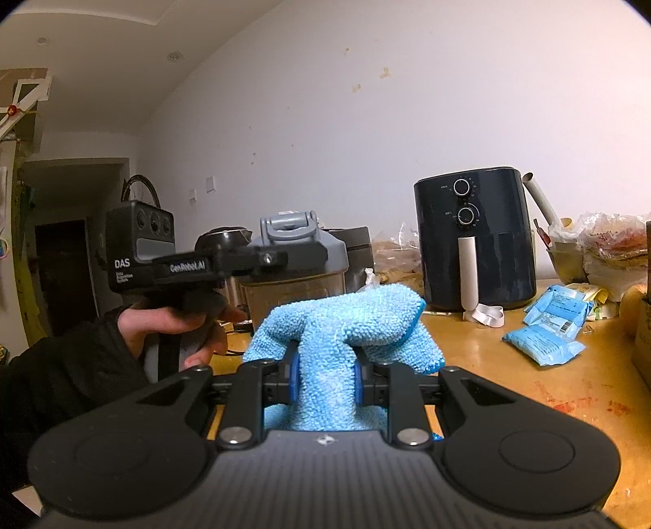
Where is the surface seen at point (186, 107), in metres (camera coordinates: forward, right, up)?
(1.794, -0.996, 1.216)

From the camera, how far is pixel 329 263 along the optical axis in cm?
22.0

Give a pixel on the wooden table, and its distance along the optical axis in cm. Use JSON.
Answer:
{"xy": [509, 366], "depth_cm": 31.2}

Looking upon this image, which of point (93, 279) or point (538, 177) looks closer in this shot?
point (538, 177)

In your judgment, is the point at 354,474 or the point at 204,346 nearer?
the point at 354,474

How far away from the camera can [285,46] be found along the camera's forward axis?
4.038ft

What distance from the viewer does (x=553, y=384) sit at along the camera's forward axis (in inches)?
9.41

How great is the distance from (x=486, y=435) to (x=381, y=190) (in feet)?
3.681

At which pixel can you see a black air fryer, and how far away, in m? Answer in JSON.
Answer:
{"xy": [476, 240], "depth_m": 0.526}

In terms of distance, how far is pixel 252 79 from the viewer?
1.390 meters

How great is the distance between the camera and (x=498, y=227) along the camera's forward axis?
0.511 m

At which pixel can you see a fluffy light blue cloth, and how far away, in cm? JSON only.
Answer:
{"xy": [346, 322], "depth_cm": 11.1}

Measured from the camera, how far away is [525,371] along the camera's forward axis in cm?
28.8

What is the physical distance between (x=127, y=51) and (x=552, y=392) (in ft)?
7.848

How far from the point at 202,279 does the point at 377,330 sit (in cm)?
11.6

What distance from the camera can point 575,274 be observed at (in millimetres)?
521

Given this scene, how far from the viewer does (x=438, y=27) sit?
0.809 meters

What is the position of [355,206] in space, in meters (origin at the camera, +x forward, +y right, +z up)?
(1.178, 0.130, 0.271)

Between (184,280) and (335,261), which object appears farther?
(335,261)

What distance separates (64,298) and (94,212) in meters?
1.223
